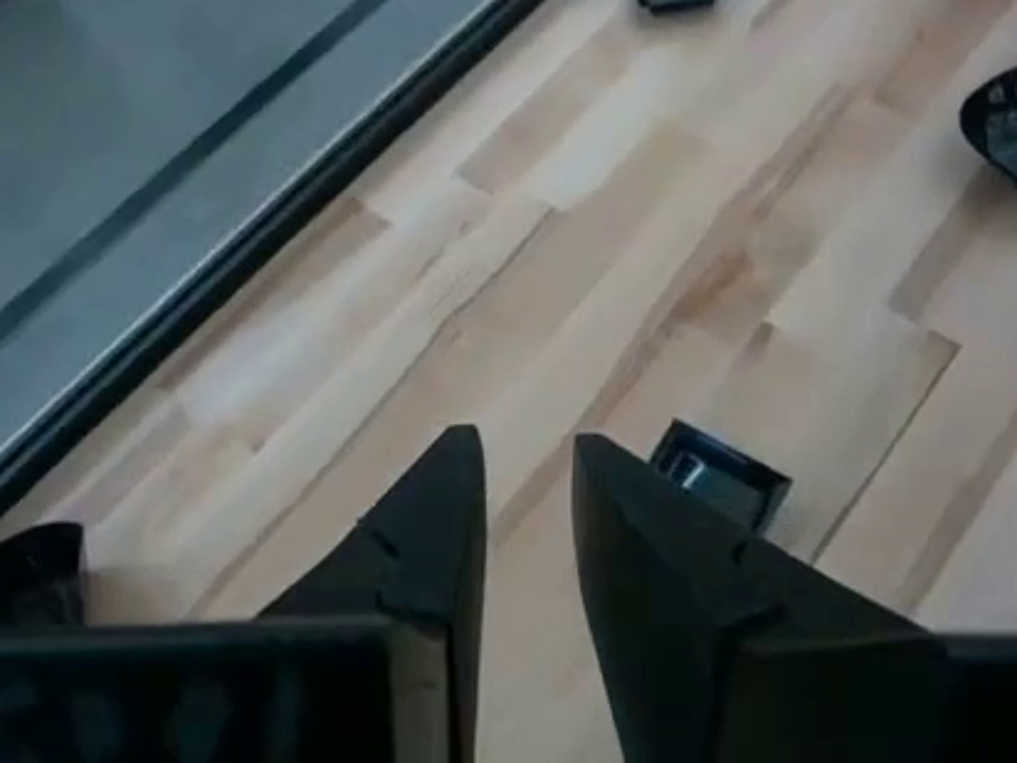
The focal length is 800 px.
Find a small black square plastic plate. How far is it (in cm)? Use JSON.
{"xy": [714, 470], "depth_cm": 39.0}
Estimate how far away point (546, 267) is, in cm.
48.2
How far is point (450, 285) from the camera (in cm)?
48.9
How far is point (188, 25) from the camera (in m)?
2.14
